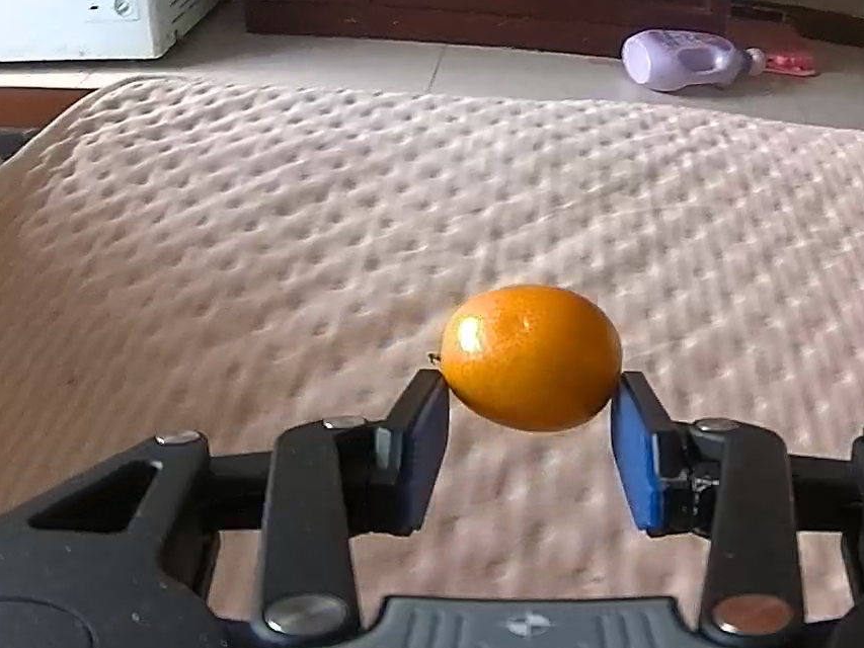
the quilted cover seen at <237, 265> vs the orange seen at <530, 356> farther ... the quilted cover
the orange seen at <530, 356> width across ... 3cm
